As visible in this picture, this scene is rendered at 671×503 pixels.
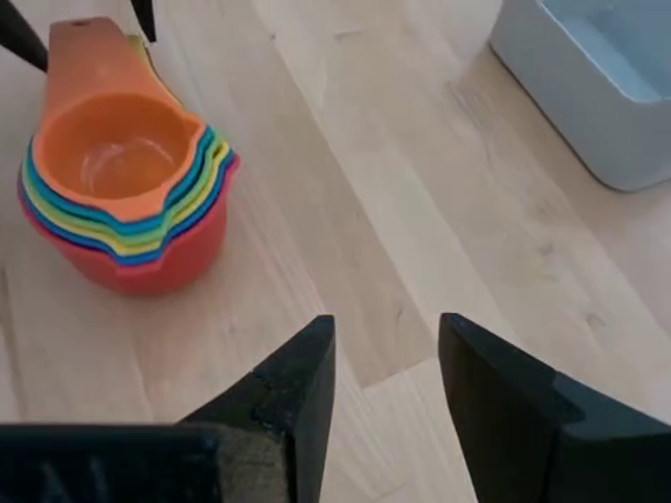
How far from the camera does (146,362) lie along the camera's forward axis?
0.689ft

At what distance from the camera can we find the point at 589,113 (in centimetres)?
30.6

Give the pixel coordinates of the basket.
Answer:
(633, 84)

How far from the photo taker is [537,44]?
0.326 m

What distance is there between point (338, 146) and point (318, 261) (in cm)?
8.7

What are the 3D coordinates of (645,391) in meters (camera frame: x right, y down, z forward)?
(0.172, 0.078, 0.245)

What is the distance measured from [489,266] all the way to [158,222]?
186 mm

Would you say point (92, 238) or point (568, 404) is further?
point (92, 238)

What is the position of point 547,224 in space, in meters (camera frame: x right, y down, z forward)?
(0.138, -0.018, 0.291)

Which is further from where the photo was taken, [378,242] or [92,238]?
[378,242]

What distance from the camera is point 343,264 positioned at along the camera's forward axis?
252 millimetres

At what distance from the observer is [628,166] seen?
296 millimetres

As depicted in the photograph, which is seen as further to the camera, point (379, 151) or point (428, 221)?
point (379, 151)

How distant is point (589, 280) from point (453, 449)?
14.1 cm

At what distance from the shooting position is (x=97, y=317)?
0.216 meters

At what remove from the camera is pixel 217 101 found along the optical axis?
11.59 inches

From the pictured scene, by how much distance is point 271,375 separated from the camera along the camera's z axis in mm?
72

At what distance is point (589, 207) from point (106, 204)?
0.962 feet
